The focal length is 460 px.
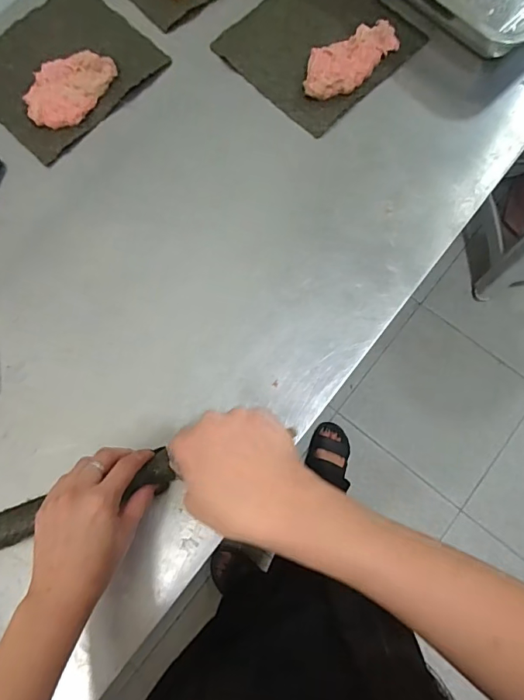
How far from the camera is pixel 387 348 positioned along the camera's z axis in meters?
1.243

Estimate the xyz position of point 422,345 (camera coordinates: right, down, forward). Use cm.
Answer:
(43.2, -1.2, 124.5)

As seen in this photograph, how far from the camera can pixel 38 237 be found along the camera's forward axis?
1.615ft

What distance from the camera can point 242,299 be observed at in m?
0.474

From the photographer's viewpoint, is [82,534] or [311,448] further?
[311,448]

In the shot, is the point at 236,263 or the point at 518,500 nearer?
the point at 236,263

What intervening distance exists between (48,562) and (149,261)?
287mm

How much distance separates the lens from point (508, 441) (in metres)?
1.195

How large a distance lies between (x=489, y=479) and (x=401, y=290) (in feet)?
3.017

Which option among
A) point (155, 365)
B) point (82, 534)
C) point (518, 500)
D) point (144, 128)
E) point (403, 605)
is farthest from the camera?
point (518, 500)

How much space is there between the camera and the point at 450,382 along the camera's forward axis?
48.04 inches

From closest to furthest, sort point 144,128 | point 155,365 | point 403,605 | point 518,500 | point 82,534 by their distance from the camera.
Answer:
point 403,605, point 82,534, point 155,365, point 144,128, point 518,500

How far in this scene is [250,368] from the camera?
45.8 centimetres

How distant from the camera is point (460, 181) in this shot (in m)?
0.493

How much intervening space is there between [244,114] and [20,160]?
0.254 m

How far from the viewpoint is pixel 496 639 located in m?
0.242

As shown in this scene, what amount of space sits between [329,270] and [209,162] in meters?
0.183

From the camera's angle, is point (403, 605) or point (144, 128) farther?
point (144, 128)

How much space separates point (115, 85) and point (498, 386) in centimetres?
112.1

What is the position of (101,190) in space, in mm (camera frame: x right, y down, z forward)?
(-174, -173, 500)

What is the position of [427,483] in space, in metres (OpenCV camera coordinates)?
(0.422, 0.341, 1.176)

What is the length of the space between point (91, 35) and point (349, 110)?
318 mm

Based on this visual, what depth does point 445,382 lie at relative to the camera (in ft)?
4.008
